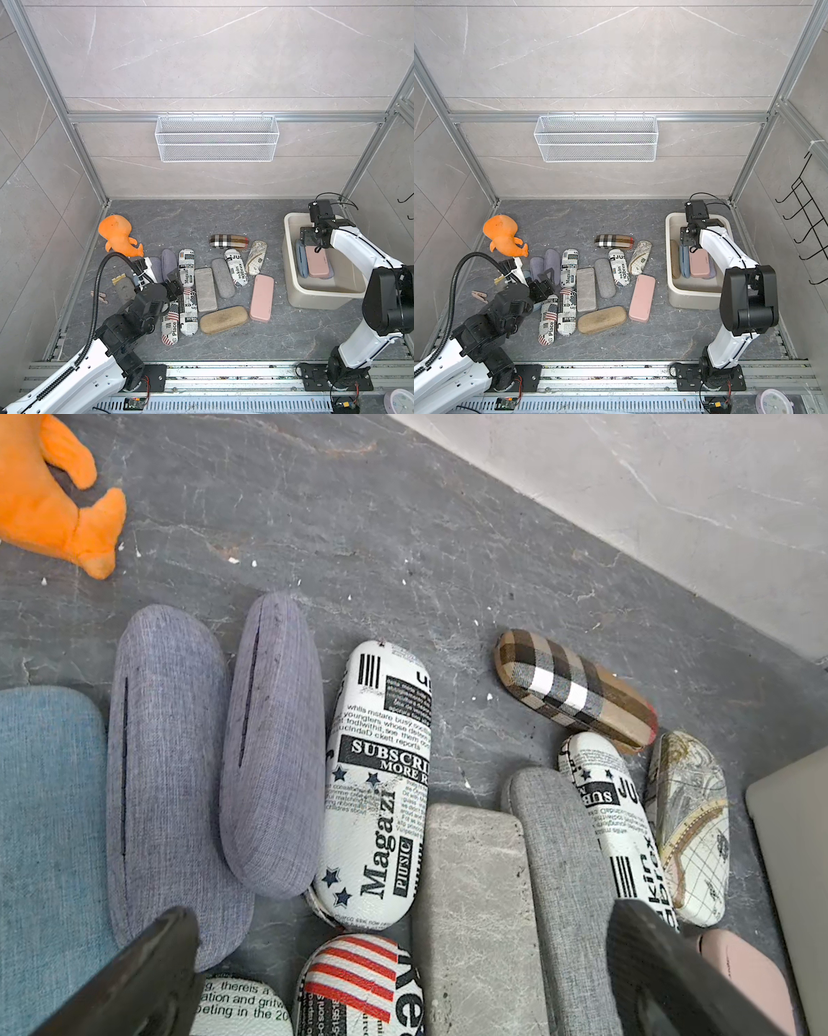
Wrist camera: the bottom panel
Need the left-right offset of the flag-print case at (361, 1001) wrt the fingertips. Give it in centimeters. Something like 2.0 cm left.
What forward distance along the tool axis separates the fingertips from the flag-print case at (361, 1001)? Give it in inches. 2.6 in or so.
